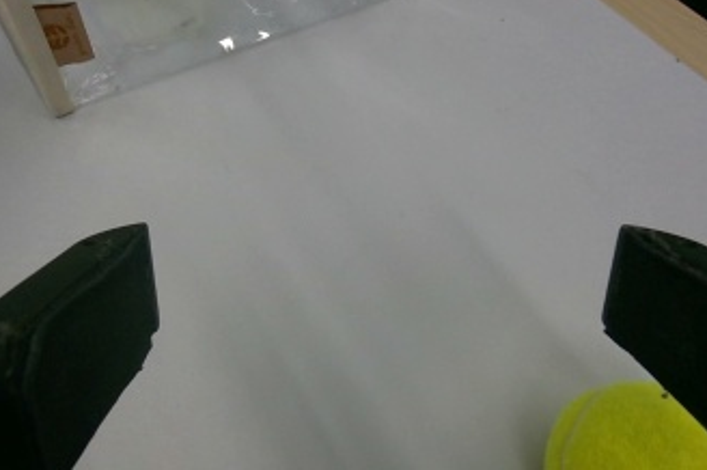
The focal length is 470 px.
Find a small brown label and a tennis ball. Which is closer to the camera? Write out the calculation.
Small brown label: at (59, 16), depth ≈ 21.0 cm
Tennis ball: at (624, 430), depth ≈ 14.1 cm
Comparison: 14.1 < 21.0
Closer to the camera: tennis ball
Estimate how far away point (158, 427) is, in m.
0.178
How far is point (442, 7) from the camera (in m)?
0.320
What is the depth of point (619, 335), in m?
0.087
